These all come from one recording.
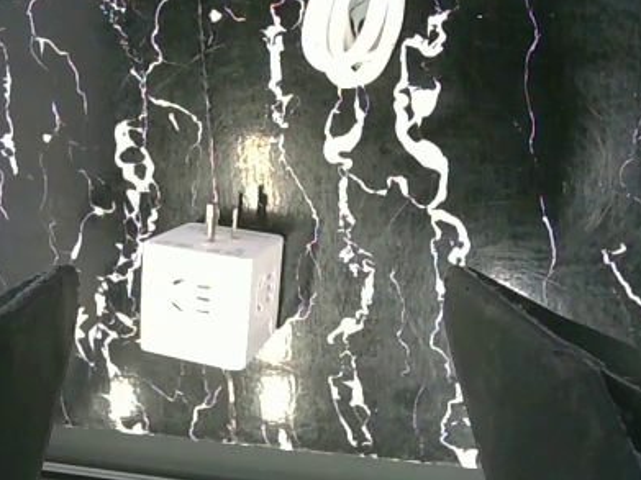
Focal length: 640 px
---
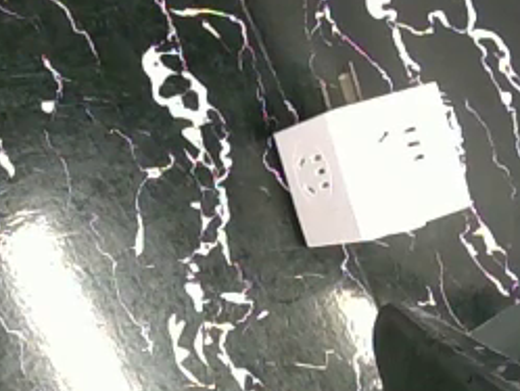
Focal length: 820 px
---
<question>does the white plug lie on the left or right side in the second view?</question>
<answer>Right</answer>
